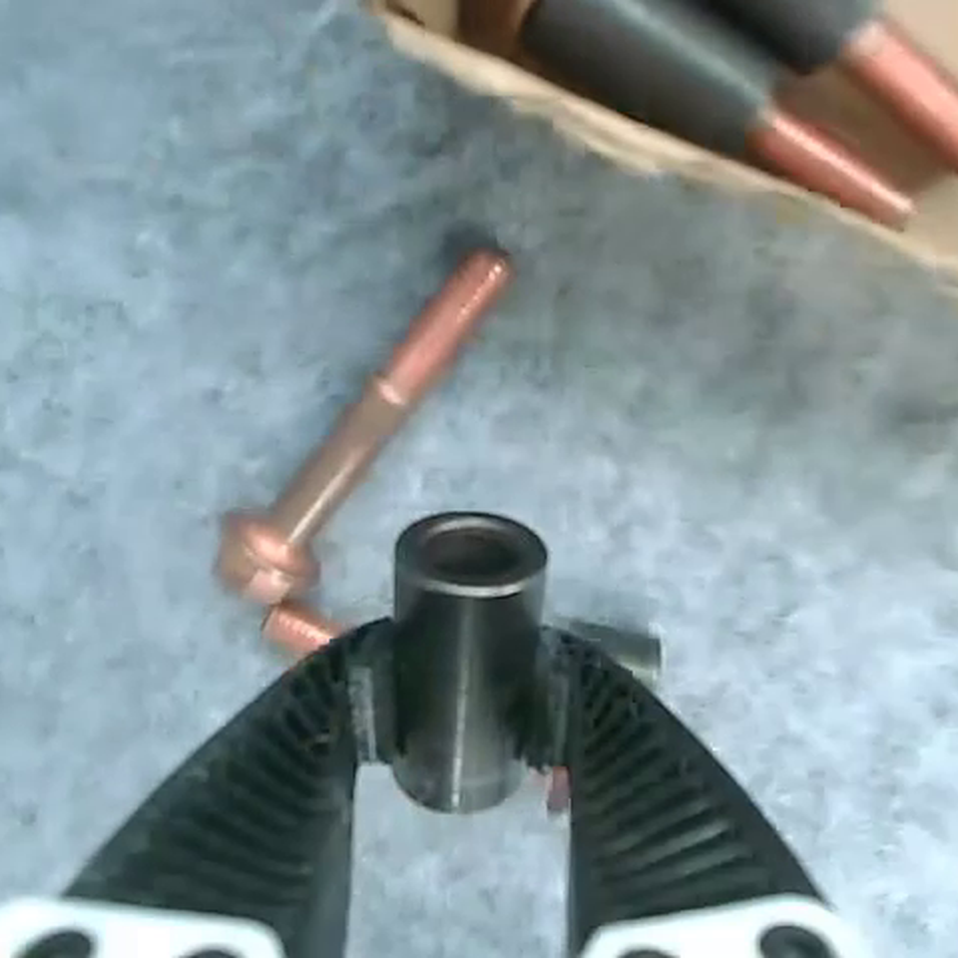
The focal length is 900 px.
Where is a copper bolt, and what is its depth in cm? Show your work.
Position in the image: (264, 553)
Opposite edges: (233, 587), (474, 329)
Apparent size = sqrt((474 - 233)^2 + (587 - 329)^2) = 353 px
Physical size ≈ 6.4 cm
Depth = focal length * physical size / apparent size = 900 * 6.4 / 353 = 16.3 cm
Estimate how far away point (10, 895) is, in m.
0.200
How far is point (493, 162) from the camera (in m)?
0.152
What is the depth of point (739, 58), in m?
0.129
